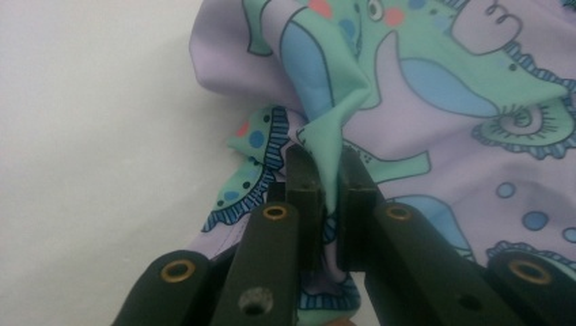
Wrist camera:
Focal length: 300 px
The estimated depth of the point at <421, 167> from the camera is 12.0 cm.
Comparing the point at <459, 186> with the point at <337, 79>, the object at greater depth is the point at <459, 186>.
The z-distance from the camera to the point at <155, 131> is 12.5 cm.
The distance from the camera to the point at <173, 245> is 10.6 cm.
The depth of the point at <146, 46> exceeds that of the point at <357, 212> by 6.8 cm.
